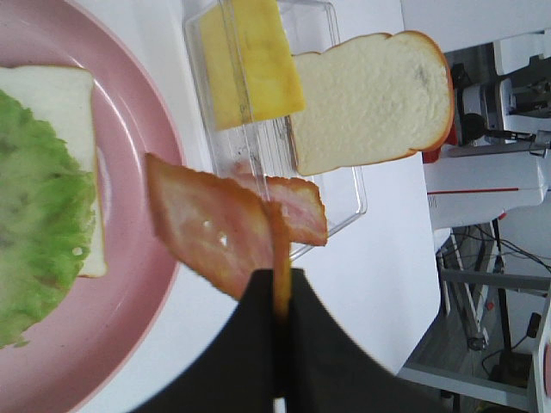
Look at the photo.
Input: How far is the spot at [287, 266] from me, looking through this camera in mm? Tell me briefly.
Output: The estimated depth of the spot at [287, 266] from the camera is 110 mm.
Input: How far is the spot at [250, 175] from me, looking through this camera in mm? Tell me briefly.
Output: The estimated depth of the spot at [250, 175] from the camera is 288 mm.
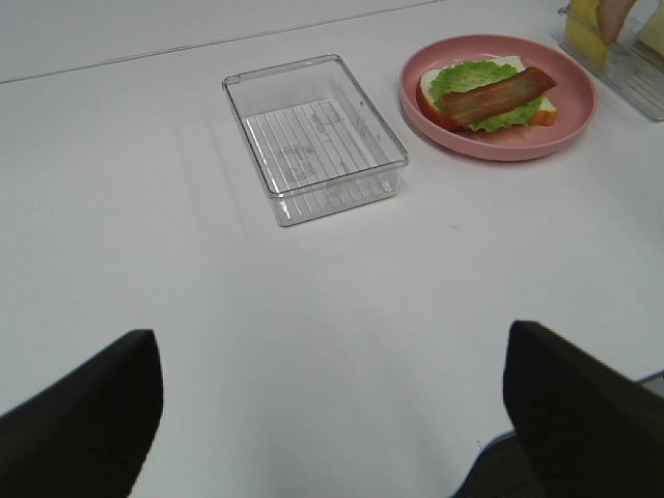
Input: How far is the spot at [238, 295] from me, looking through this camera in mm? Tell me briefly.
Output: The estimated depth of the spot at [238, 295] from the camera is 423 mm.
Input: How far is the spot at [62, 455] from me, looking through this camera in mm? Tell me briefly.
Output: The estimated depth of the spot at [62, 455] from the camera is 79 mm.
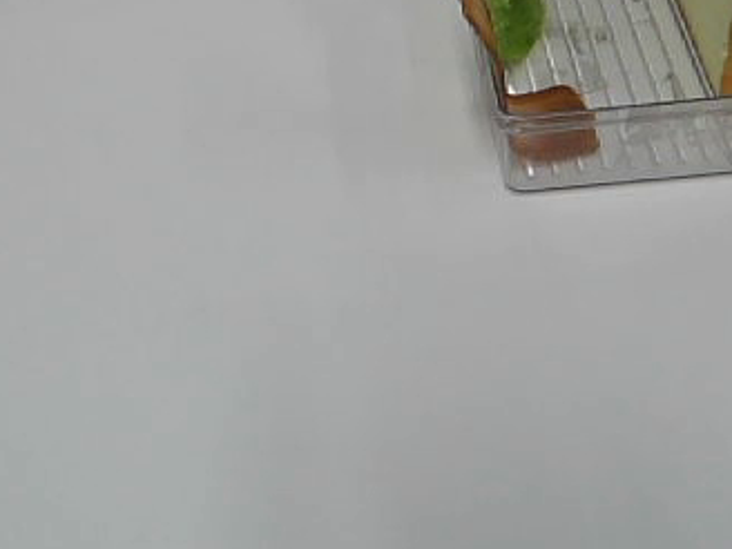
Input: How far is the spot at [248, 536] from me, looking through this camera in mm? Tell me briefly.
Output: The estimated depth of the spot at [248, 536] from the camera is 380 mm.
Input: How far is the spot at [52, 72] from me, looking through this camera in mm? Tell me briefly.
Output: The estimated depth of the spot at [52, 72] from the camera is 525 mm.
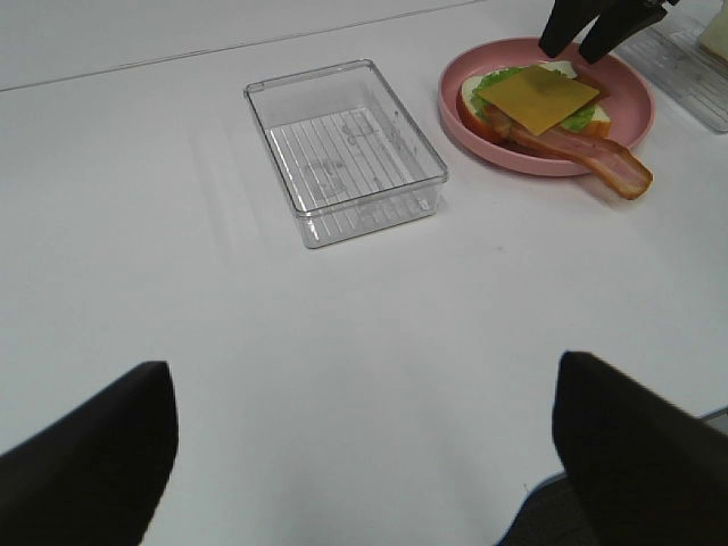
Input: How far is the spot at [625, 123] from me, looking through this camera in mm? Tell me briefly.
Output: The estimated depth of the spot at [625, 123] from the camera is 562 mm.
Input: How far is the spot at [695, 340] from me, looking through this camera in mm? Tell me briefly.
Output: The estimated depth of the spot at [695, 340] from the camera is 412 mm.
